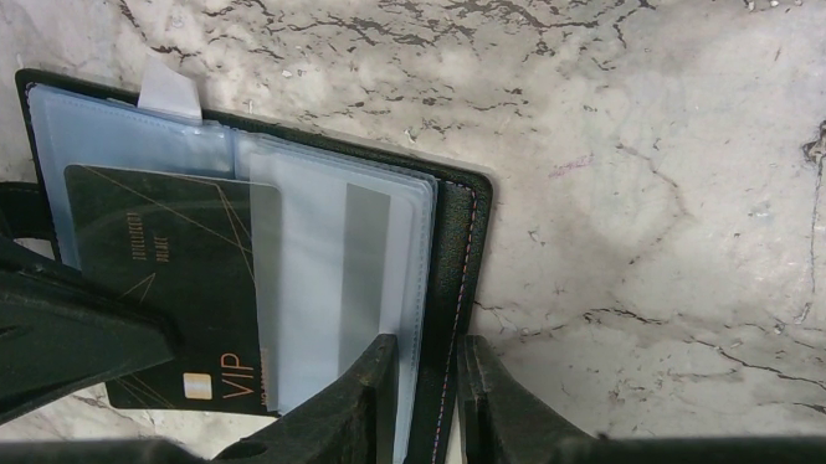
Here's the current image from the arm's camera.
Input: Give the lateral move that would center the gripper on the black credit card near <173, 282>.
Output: Left: 0.08 meters.
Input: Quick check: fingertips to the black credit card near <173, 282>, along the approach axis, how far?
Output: About 0.02 meters.
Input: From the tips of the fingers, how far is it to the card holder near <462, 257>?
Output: About 0.03 meters.
